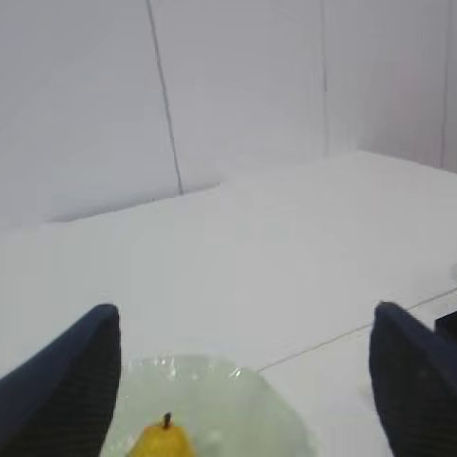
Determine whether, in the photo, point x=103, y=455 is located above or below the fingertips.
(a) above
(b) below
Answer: (b)
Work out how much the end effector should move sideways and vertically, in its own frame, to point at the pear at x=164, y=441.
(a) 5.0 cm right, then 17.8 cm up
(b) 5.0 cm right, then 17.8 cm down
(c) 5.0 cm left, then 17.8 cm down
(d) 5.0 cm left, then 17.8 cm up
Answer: (c)
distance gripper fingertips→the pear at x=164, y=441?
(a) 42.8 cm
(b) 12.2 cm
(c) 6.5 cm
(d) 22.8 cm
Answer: (d)
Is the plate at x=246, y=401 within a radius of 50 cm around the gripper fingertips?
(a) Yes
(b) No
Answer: (a)
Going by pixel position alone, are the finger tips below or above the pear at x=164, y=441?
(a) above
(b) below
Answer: (a)
